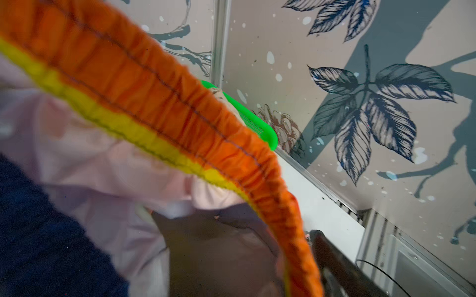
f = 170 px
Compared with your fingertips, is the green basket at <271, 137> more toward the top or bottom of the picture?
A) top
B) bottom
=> A
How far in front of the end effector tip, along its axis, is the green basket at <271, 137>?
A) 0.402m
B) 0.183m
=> A
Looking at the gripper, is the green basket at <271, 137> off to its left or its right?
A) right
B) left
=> A
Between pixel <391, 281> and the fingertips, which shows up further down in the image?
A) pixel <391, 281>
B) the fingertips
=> A
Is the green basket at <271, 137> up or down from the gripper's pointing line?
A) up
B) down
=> B
